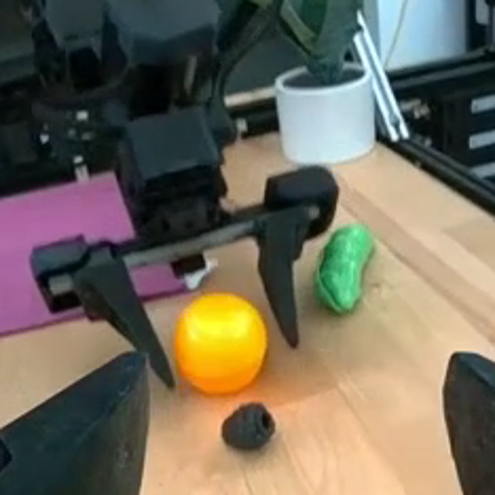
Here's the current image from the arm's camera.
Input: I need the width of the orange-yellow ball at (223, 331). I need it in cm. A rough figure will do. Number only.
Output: 5
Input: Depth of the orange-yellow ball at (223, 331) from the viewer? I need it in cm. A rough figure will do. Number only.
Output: 38
